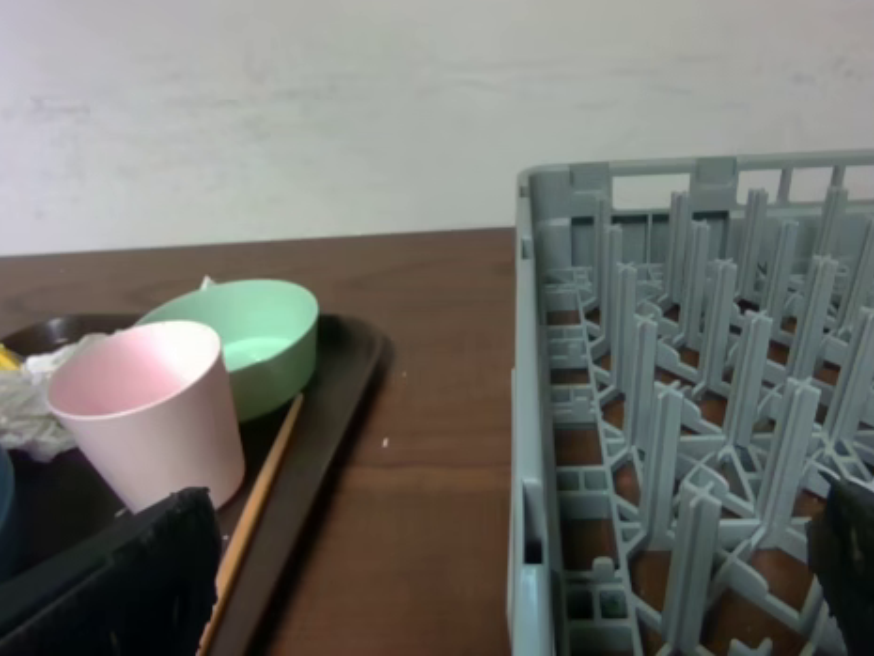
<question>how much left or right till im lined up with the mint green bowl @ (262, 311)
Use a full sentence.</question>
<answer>The left/right displacement of the mint green bowl relative to the tool tip is 18cm left.</answer>
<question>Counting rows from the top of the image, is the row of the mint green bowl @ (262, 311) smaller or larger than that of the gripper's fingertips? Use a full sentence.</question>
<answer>The row number is smaller for the mint green bowl @ (262, 311).</answer>
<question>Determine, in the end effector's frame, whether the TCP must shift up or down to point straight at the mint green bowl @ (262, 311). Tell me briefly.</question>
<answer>Go down.</answer>
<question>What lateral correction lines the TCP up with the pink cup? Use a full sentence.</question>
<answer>The TCP must translate sideways to align with the pink cup, by 16cm left.</answer>
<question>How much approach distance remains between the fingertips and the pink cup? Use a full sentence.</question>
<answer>To be level with the pink cup, the gripper must still advance 14cm.</answer>
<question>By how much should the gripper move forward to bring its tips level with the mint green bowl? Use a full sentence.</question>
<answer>Moving straight along its axis, the tool tip reaches the level of the mint green bowl after 32cm.</answer>
